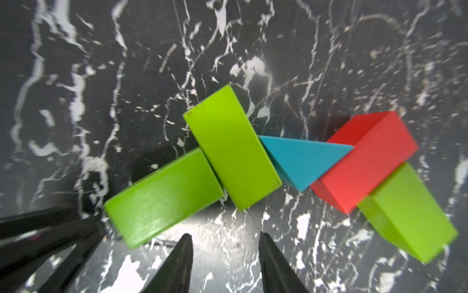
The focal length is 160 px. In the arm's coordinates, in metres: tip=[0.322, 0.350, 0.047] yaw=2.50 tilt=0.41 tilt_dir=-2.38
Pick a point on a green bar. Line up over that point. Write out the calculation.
Green bar: pixel (164, 195)
Spot straight below the gripper: (231, 216)
Error right in the image ≈ -0.040 m
Error up in the image ≈ 0.026 m
Image right, in the arm's axes = (cos(yaw), sin(yaw)) = (cos(2.50), sin(2.50)) = (-0.801, 0.598)
Image up, in the arm's axes = (-sin(yaw), cos(yaw)) = (-0.598, -0.801)
Move = error right × image right + error up × image up = -0.040 × (-0.801, 0.598) + 0.026 × (-0.598, -0.801) = (0.016, -0.045) m
Target = tip + move = (0.322, 0.350) + (0.016, -0.045) = (0.338, 0.305) m
Length of the move = √(0.016² + (-0.045)²) = 0.048 m
Lined up already (within 0.02 m)? 0.048 ≥ 0.02, so no
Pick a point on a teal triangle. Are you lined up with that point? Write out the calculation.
Teal triangle: pixel (301, 162)
Spot straight below the gripper: (231, 216)
Error right in the image ≈ 0.039 m
Error up in the image ≈ 0.043 m
Image right, in the arm's axes = (cos(yaw), sin(yaw)) = (cos(2.50), sin(2.50)) = (-0.801, 0.598)
Image up, in the arm's axes = (-sin(yaw), cos(yaw)) = (-0.598, -0.801)
Move = error right × image right + error up × image up = 0.039 × (-0.801, 0.598) + 0.043 × (-0.598, -0.801) = (-0.057, -0.011) m
Target = tip + move = (0.322, 0.350) + (-0.057, -0.011) = (0.265, 0.339) m
Length of the move = √((-0.057)² + (-0.011)²) = 0.058 m
Lined up (within 0.02 m)? 0.058 ≥ 0.02, so no
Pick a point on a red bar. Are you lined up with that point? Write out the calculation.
Red bar: pixel (365, 162)
Spot straight below the gripper: (231, 216)
Error right in the image ≈ 0.080 m
Error up in the image ≈ 0.042 m
Image right, in the arm's axes = (cos(yaw), sin(yaw)) = (cos(2.50), sin(2.50)) = (-0.801, 0.598)
Image up, in the arm's axes = (-sin(yaw), cos(yaw)) = (-0.598, -0.801)
Move = error right × image right + error up × image up = 0.080 × (-0.801, 0.598) + 0.042 × (-0.598, -0.801) = (-0.089, 0.014) m
Target = tip + move = (0.322, 0.350) + (-0.089, 0.014) = (0.233, 0.364) m
Length of the move = √((-0.089)² + 0.014²) = 0.090 m
Lined up (within 0.02 m)? 0.090 ≥ 0.02, so no
